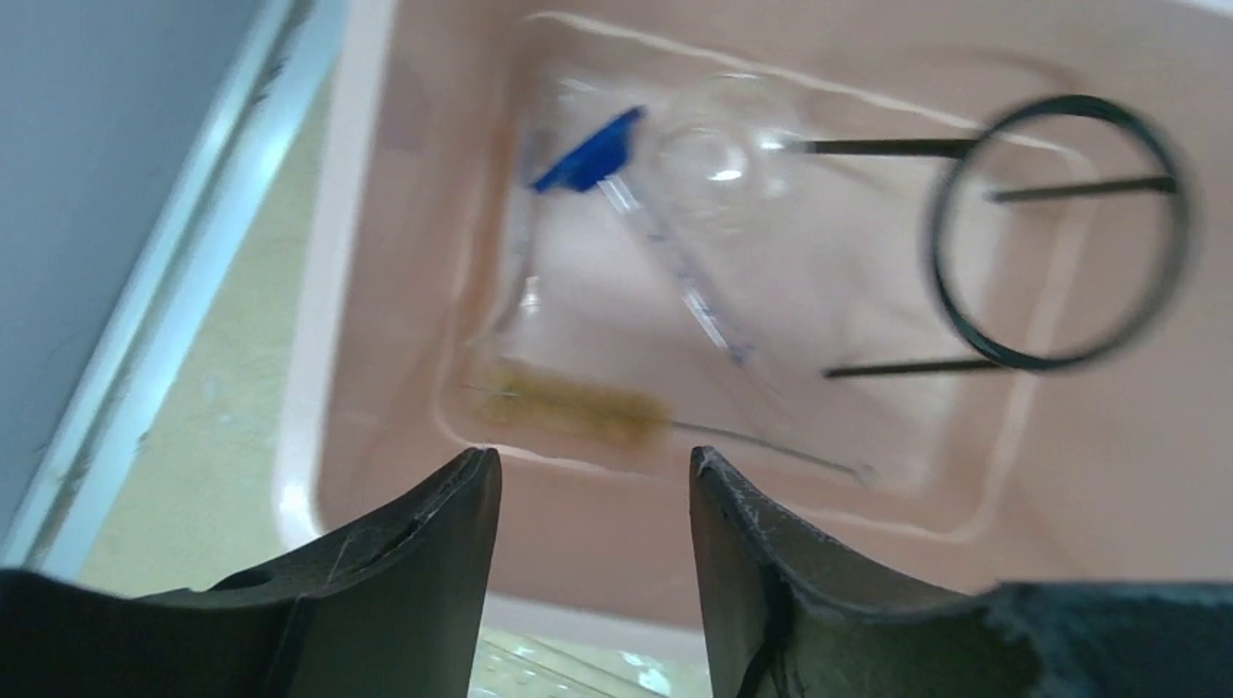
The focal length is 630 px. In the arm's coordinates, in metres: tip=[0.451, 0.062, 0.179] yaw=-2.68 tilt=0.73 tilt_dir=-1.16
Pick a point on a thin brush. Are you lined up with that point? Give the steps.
Thin brush: at (532, 396)
Going straight down, the gripper lands at: (592, 374)
Error right in the picture ≈ -0.029 m
Error up in the picture ≈ -0.010 m
Picture right, in the arm's axes = (cos(yaw), sin(yaw)) = (cos(-2.68), sin(-2.68)) = (-0.895, -0.445)
Picture up, in the arm's axes = (-sin(yaw), cos(yaw)) = (0.445, -0.895)
Move = error right × picture right + error up × picture up = -0.029 × (-0.895, -0.445) + (-0.010) × (0.445, -0.895) = (0.022, 0.022) m
Target = tip + move = (0.451, 0.062) + (0.022, 0.022) = (0.473, 0.084) m
Distance to move = √(0.022² + 0.022²) = 0.031 m
Lined up (within 0.02 m)? 0.031 ≥ 0.02, so no
